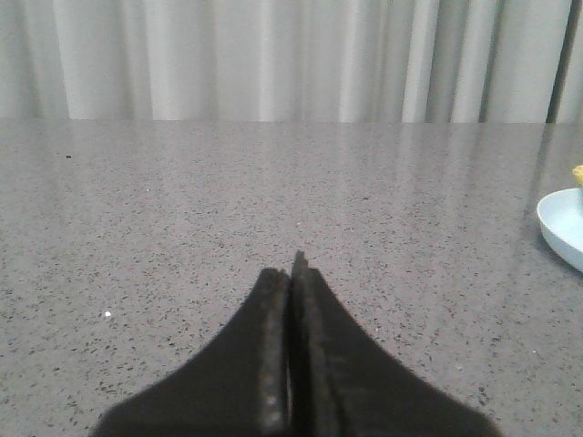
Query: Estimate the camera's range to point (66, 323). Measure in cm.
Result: 24.9cm.
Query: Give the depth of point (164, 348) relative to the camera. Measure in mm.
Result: 231mm.
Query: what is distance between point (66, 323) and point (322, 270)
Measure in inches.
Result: 6.3in.
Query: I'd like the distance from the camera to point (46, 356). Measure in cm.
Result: 22.6cm.
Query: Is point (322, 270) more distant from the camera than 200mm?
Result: Yes.
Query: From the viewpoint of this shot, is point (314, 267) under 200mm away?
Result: No.
